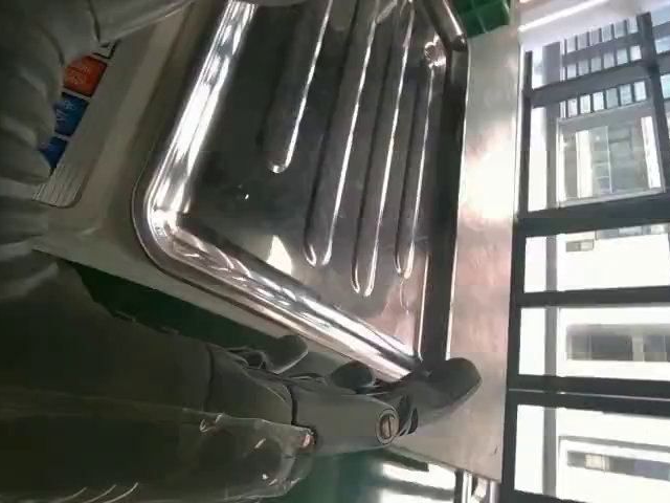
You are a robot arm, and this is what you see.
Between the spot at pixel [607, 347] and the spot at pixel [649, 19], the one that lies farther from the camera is the spot at pixel [649, 19].
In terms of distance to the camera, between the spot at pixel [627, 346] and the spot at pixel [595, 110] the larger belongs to the spot at pixel [595, 110].
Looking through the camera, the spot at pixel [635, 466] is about 220 cm away.
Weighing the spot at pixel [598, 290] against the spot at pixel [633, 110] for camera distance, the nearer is the spot at pixel [598, 290].
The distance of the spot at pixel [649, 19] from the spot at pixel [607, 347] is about 254 cm.
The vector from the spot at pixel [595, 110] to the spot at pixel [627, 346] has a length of 183 cm.
